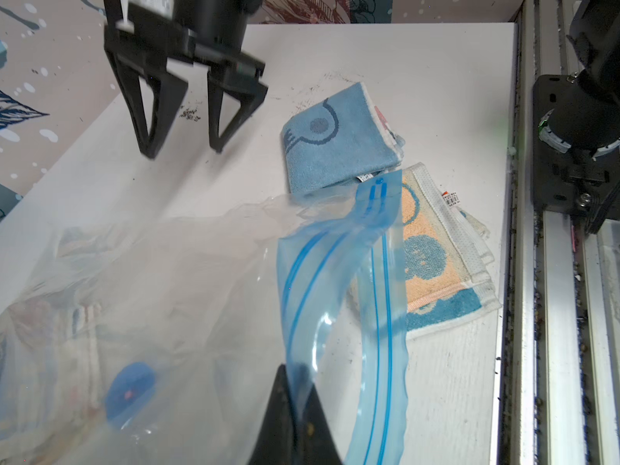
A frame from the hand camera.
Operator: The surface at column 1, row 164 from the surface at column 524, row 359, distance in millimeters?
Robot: About 760 mm
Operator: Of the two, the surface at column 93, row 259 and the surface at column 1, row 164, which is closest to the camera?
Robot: The surface at column 93, row 259
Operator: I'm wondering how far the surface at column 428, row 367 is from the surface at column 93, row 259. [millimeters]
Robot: About 419 mm
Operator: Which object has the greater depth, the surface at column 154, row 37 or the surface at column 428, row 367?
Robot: The surface at column 428, row 367
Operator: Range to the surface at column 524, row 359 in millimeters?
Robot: About 233 mm
